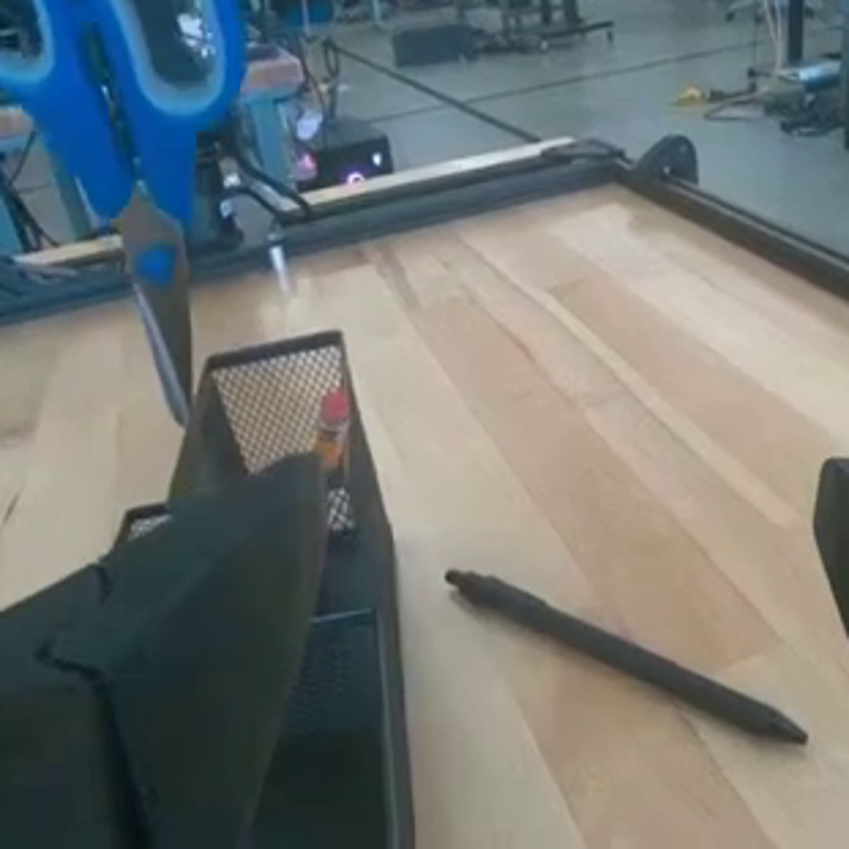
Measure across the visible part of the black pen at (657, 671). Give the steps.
Real span ≈ 14.6 cm
Edge pixels: (449, 574), (807, 742)
Apparent span = √((807 - 449)² + (742 - 574)²) = 395 px
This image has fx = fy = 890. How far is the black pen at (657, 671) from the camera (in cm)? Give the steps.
Depth = focal length · real span / apparent span = 890 · 14.6 / 395 = 32.9 cm
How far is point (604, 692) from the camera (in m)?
0.303
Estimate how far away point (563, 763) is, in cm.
27.9
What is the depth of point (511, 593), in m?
0.343
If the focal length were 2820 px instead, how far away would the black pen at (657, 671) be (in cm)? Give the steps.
Depth = focal length · real span / apparent span = 2820 · 14.6 / 395 = 104.2 cm
